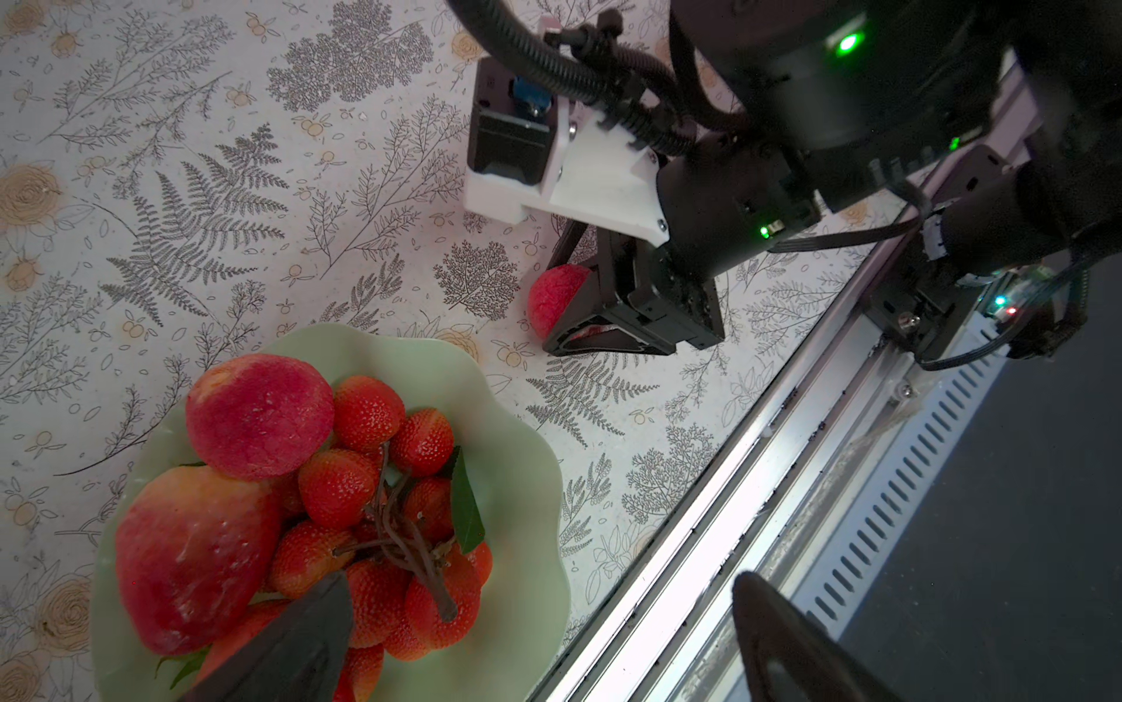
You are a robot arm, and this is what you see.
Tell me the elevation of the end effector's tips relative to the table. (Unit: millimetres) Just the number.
177
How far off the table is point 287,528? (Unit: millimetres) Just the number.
57
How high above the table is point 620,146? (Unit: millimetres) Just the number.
139
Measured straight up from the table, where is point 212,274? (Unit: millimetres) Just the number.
0
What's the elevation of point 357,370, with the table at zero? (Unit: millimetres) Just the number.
49
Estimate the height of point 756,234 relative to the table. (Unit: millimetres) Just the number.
142
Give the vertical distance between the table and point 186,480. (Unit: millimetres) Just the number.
84
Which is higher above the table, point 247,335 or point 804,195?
point 804,195
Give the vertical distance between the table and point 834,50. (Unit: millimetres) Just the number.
206
